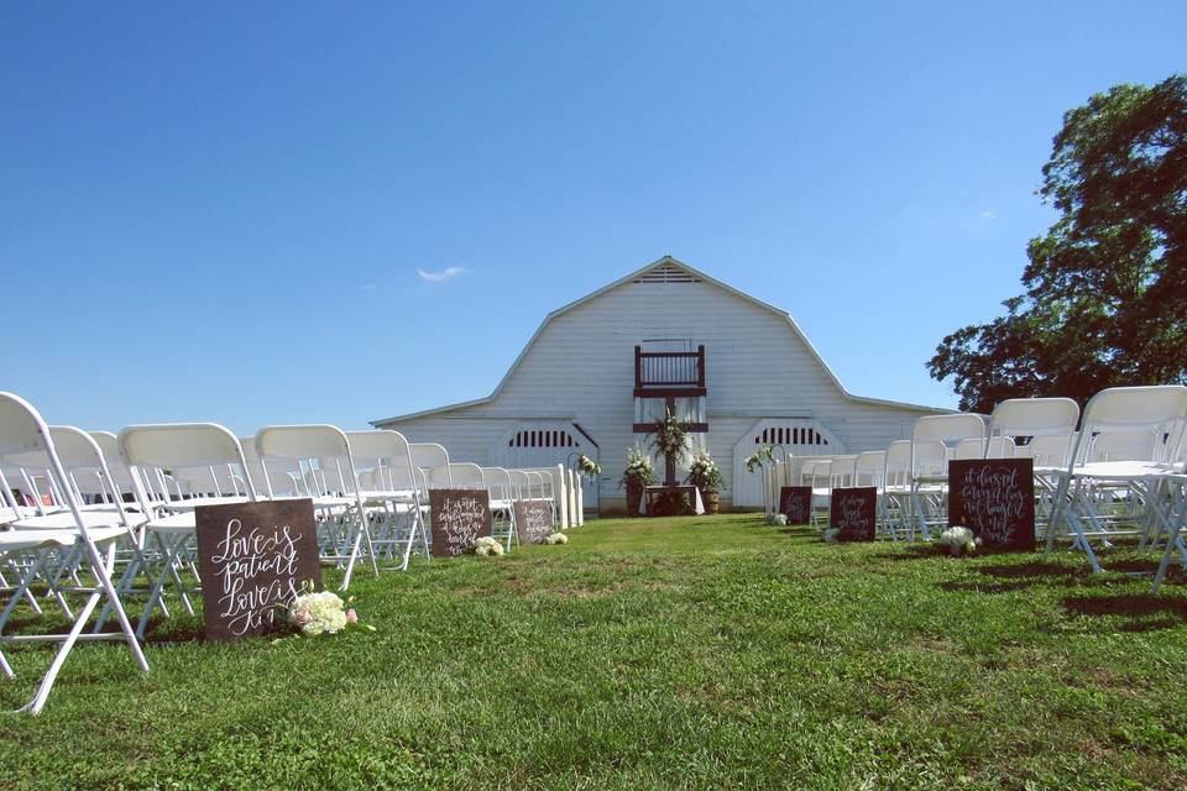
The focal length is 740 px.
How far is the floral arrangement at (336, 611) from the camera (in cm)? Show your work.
Edge pixels: (286, 607), (375, 629)
Real span ≈ 41.3 cm
Apparent span = √((375 - 286)² + (629 - 607)²) = 92 px
Distance from the camera = focal length × real span / apparent span = 740 × 41.3 / 92 = 332.2 cm
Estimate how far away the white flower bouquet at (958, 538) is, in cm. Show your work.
Edge pixels: (938, 540), (978, 540)
Real span ≈ 27.6 cm
Apparent span = 978 - 938 = 40 px
Distance from the camera = focal length × real span / apparent span = 740 × 27.6 / 40 = 510.6 cm
